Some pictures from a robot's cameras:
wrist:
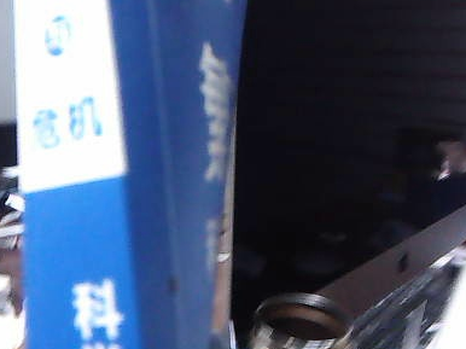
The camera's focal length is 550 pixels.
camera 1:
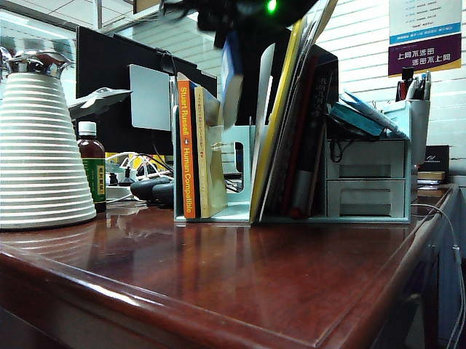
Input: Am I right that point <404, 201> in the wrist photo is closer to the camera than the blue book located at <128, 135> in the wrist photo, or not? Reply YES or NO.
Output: NO
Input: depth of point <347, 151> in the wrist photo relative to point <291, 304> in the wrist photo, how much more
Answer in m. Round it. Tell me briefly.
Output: About 0.07 metres further away.
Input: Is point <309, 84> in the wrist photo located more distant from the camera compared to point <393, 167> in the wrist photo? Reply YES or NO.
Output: NO
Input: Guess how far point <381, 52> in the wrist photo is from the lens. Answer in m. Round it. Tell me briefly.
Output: 0.56 metres from the camera.
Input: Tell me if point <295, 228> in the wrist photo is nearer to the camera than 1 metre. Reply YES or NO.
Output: YES
